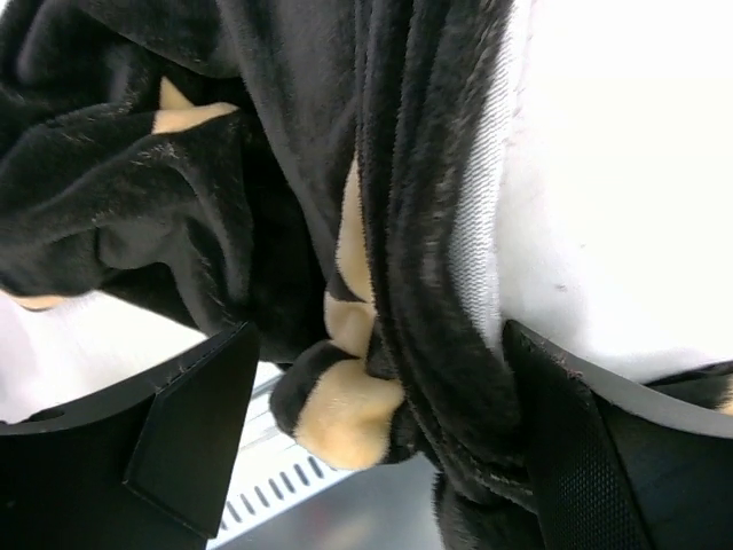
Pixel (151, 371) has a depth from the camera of 0.101 metres.
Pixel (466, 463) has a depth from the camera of 0.124 metres.
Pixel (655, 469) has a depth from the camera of 0.066 metres.
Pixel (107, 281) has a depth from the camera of 0.276 metres.
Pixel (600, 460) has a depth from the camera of 0.083 metres.
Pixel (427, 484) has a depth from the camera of 0.327 metres.
